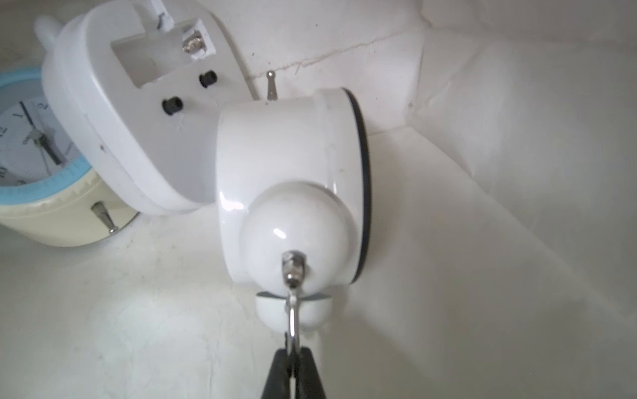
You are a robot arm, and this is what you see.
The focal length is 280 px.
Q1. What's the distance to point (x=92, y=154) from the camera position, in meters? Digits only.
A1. 0.106

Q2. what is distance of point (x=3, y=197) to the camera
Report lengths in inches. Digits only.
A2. 4.2

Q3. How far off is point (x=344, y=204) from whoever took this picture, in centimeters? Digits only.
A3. 10.2

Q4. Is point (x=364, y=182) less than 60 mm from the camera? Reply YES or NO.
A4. NO

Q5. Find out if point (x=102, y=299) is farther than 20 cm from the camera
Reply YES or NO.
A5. NO

